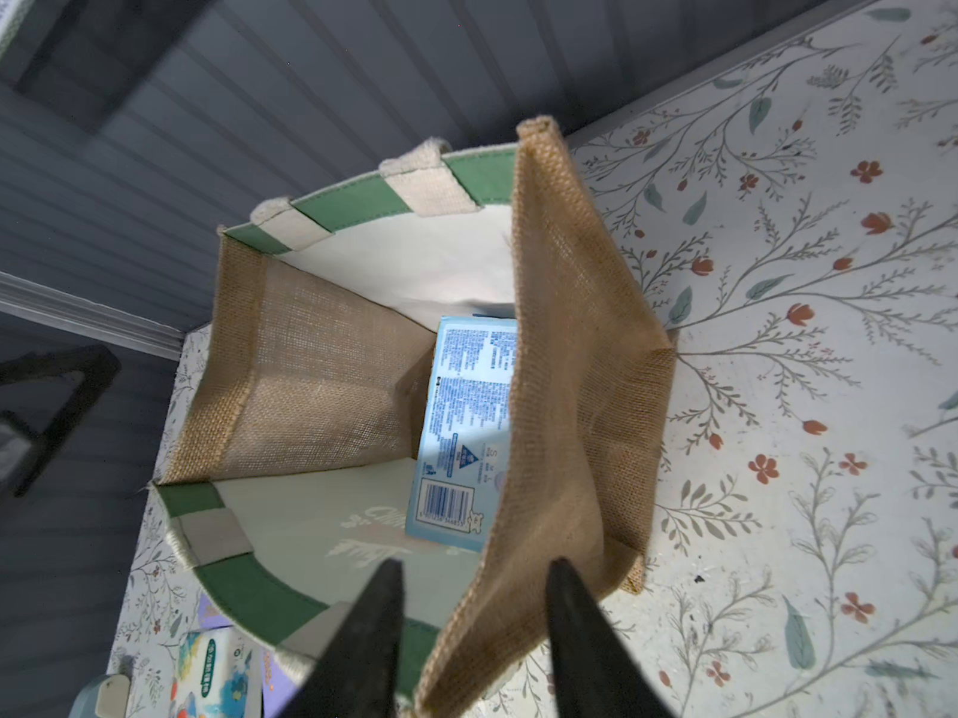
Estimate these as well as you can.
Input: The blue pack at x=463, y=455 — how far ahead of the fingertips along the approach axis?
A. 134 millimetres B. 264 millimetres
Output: A
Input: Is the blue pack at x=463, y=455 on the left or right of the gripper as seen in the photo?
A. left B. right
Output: A
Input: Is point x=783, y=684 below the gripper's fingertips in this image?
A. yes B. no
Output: A
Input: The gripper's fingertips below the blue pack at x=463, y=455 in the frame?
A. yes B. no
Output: A
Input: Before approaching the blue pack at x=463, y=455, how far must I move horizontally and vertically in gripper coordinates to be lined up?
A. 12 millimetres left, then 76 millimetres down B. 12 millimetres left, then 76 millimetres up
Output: A
